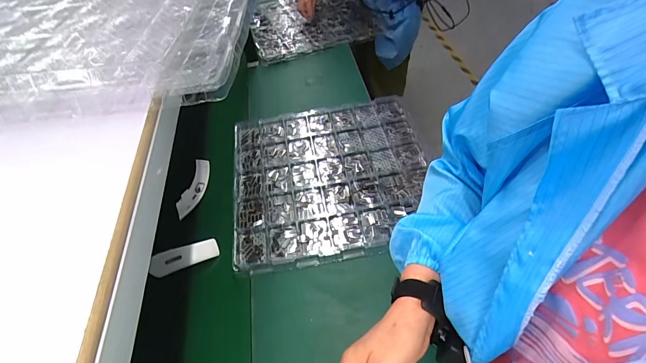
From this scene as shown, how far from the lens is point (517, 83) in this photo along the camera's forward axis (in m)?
0.255

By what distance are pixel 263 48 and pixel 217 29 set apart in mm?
892

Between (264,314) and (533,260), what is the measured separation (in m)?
0.575

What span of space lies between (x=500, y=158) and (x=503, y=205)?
0.039m

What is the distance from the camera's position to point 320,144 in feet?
3.237

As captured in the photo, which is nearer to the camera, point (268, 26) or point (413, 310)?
point (413, 310)

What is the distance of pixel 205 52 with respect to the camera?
1.479 feet

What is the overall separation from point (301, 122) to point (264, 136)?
118mm

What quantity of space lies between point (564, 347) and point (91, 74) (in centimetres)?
50.2

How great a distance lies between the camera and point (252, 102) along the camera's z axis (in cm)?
143.2

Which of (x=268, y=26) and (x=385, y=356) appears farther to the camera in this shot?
(x=268, y=26)

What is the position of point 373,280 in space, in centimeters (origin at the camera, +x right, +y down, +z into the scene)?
(10.4, 20.4, 71.7)

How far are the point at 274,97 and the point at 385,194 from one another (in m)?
0.798

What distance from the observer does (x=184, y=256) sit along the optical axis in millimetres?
773

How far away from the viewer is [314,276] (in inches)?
29.33

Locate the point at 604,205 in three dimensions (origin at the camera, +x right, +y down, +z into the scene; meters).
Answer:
(0.166, 0.014, 0.205)

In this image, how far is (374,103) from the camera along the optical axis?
3.491 feet

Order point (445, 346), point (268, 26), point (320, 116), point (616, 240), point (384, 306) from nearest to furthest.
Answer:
point (616, 240), point (445, 346), point (384, 306), point (320, 116), point (268, 26)

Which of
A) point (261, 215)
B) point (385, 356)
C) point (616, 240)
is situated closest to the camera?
point (616, 240)

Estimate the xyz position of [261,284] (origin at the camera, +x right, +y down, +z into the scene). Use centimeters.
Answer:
(-13.3, 22.2, 74.9)

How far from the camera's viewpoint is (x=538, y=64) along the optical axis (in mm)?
247

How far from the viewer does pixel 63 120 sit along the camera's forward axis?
0.411 meters

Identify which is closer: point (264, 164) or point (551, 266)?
point (551, 266)
